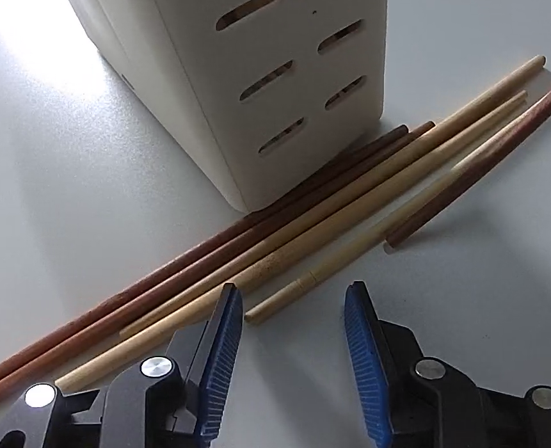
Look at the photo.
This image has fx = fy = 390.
Prompt: what depth is the spot at <382, 201> at
A rough figure will do.
Response: I'd estimate 15 centimeters.

Prompt: Estimate how far the spot at <489, 276> lies from the spot at <188, 258> in the physical scene. A rough figure will do.
Response: ~11 centimeters

Prompt: Please tell me the depth of the spot at <188, 258> as seen from the camera. A rough figure will do.
Response: I'd estimate 15 centimeters.

Prompt: Need the farther of the spot at <307, 95> and the spot at <128, 98> from the camera.
Response: The spot at <128, 98>.

Prompt: How far does the spot at <500, 318> sit from the spot at <521, 274>? A rough figure will do.
Response: Estimated: 2 centimeters.

